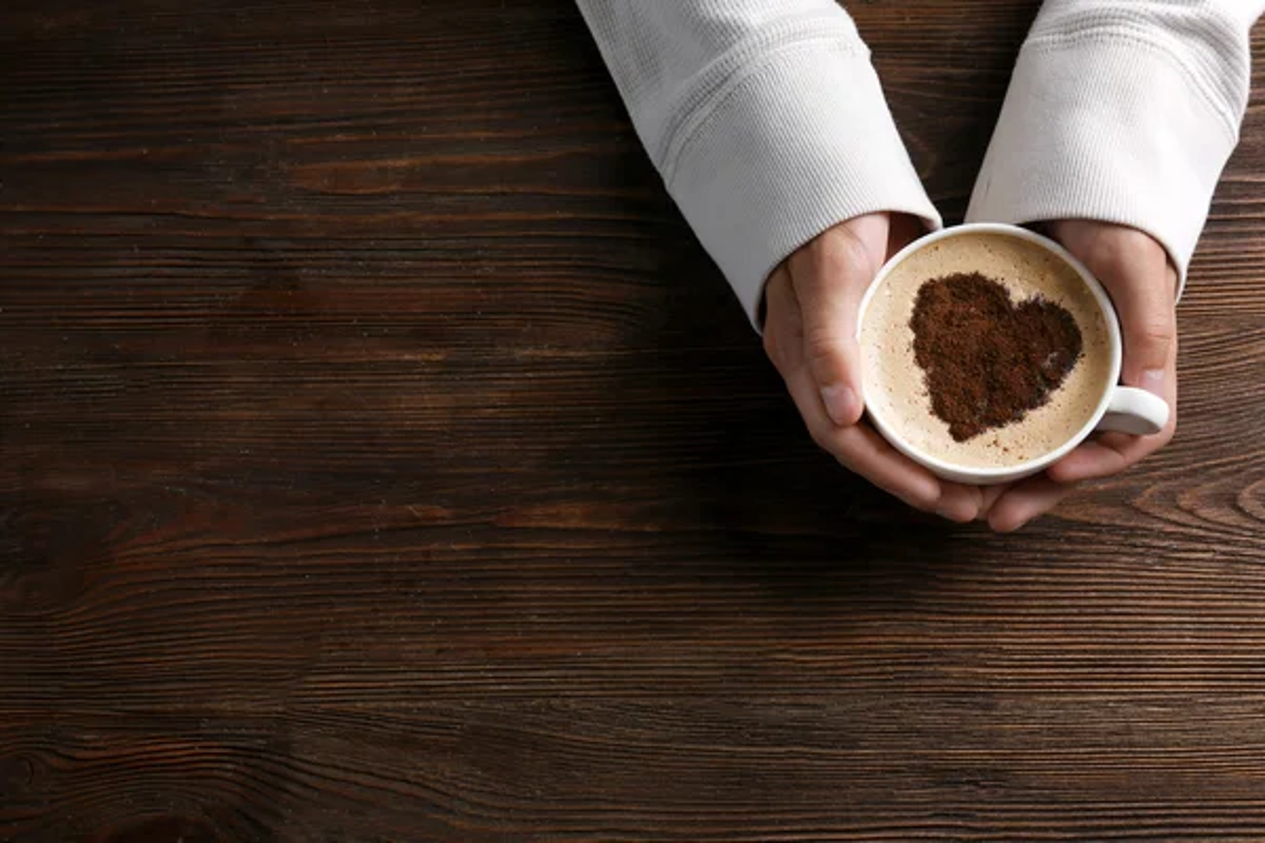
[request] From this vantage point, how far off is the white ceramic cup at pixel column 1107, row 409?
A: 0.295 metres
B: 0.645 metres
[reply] B
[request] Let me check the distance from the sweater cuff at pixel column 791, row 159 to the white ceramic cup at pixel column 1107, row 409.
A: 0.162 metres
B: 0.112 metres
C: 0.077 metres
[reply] A
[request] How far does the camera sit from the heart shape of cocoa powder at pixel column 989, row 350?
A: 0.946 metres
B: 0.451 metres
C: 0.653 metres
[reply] C
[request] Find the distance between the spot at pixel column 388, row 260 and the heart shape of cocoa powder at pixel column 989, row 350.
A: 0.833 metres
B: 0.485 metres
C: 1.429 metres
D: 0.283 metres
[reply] D
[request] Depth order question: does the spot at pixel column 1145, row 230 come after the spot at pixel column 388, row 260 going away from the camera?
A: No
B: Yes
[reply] A
